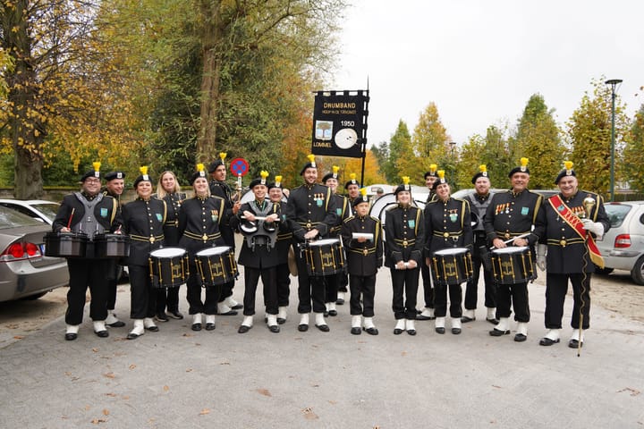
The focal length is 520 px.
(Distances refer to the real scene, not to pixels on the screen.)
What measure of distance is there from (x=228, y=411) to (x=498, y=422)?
6.94 ft

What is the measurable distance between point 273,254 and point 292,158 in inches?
1166

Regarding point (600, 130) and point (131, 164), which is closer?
point (600, 130)

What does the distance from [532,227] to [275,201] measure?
367 cm

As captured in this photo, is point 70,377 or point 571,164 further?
point 571,164

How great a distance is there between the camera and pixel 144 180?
6648mm

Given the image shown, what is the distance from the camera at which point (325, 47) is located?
22547 millimetres

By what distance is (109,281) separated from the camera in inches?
266

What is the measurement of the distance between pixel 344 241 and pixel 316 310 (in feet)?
3.25

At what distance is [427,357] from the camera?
5.64 metres

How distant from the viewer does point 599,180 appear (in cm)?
2100

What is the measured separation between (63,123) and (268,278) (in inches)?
397

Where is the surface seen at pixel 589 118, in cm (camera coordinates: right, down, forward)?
(1075, -386, 2078)

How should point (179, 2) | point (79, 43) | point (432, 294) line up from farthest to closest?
point (179, 2) > point (79, 43) > point (432, 294)

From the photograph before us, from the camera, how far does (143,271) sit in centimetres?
643

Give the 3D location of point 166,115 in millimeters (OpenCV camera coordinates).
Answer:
(-6563, -4180, 21906)

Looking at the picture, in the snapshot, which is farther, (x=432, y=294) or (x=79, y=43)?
(x=79, y=43)

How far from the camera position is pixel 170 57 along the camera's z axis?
2064 cm

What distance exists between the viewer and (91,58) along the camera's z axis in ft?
46.8

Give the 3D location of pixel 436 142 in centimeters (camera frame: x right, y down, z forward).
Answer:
(1245, -780, 5612)

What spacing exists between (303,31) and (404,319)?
1718 centimetres

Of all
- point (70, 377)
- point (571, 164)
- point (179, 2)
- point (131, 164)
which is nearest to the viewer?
point (70, 377)

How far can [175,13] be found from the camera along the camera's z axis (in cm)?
1977
